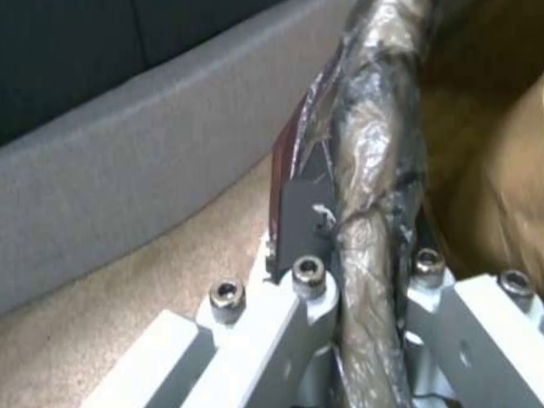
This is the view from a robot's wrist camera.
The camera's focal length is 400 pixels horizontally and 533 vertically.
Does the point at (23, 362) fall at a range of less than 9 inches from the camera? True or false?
False.
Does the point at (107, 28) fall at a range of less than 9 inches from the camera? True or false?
False.
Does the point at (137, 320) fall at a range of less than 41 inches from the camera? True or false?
True.
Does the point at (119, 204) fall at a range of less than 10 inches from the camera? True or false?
False.
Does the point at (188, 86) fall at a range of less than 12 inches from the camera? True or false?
False.
